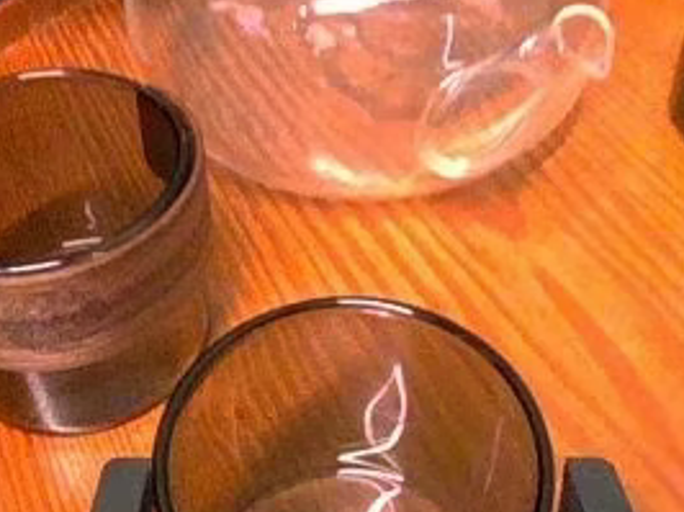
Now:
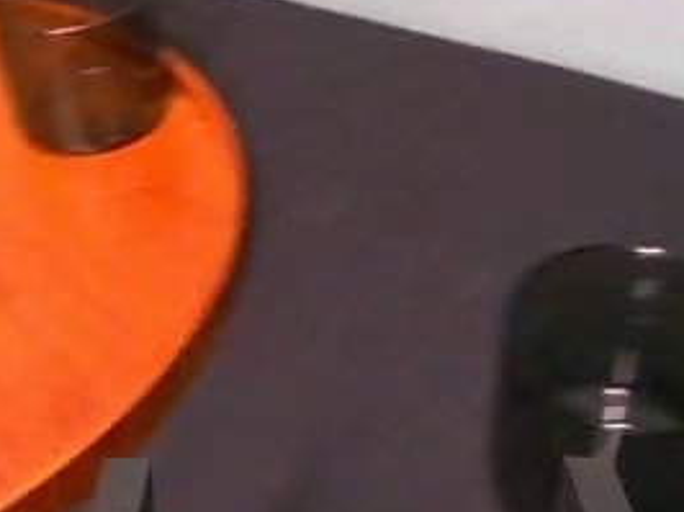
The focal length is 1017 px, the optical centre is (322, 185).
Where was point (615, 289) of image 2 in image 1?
out of view
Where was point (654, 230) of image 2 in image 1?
out of view
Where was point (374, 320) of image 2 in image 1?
out of view
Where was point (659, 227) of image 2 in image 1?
out of view
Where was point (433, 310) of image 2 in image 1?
out of view
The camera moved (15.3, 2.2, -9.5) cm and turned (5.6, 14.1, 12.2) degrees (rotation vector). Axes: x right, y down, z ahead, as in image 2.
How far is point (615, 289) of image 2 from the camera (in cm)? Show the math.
Same point in image 1: out of view, so can't triangulate
Depth ≈ 28.2 cm
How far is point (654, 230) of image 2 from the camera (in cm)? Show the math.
Same point in image 1: out of view, so can't triangulate
Depth ≈ 36.8 cm
